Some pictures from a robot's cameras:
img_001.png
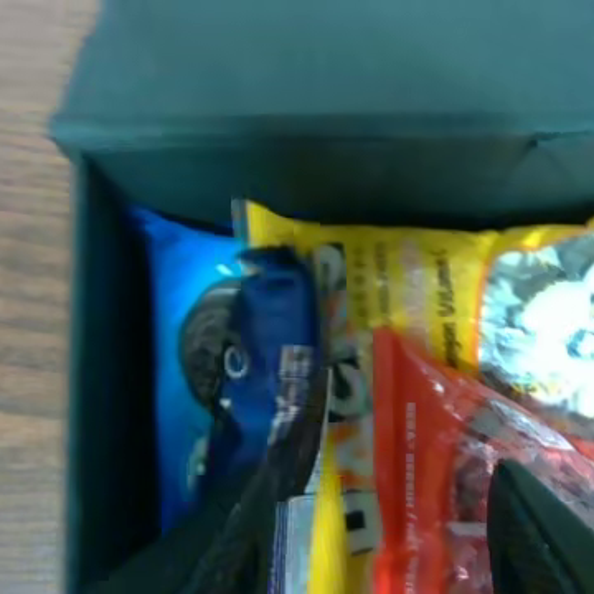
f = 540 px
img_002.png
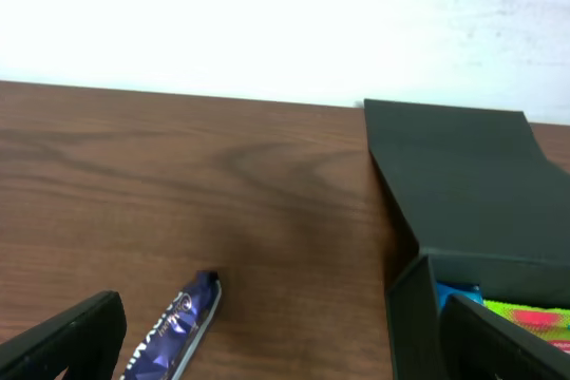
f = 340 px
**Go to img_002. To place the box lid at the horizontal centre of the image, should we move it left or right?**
left

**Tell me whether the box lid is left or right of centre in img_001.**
left

